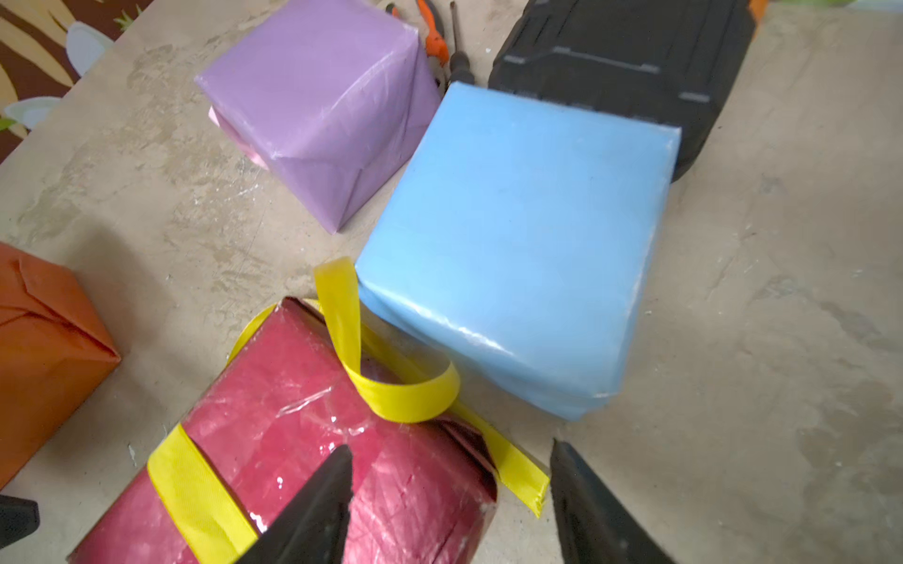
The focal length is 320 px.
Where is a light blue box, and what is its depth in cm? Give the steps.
Position in the image: (503, 263)
Edge pixels: (478, 365), (543, 102)
Span in the image = sqrt((543 - 478)^2 + (365 - 102)^2) = 271 px
Physical span: about 13.4 cm
Depth = focal length * physical span / span in the image = 320 * 13.4 / 271 = 15.8 cm
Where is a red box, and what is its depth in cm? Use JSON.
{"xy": [283, 408], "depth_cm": 14.0}
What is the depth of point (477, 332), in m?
0.14
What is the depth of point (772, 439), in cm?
17.0
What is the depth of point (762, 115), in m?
0.24
